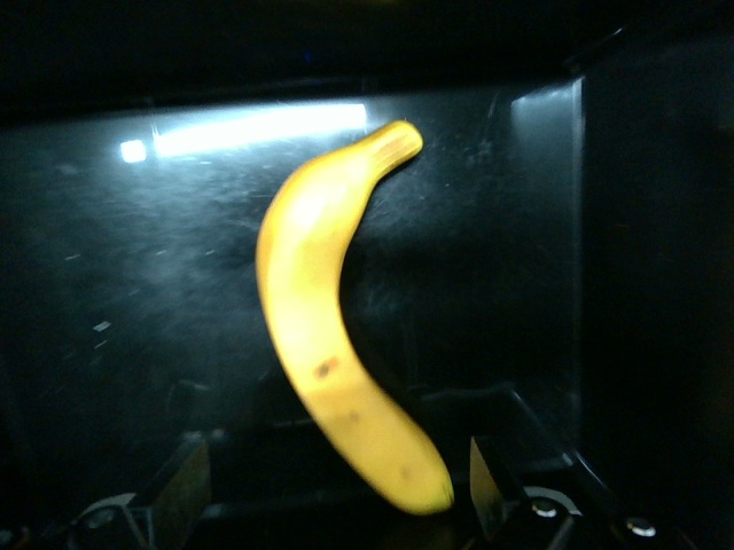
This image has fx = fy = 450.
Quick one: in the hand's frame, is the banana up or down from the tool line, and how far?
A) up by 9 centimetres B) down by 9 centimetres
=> A
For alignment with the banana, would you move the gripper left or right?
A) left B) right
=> A
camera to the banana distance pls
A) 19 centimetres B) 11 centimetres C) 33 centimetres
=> A
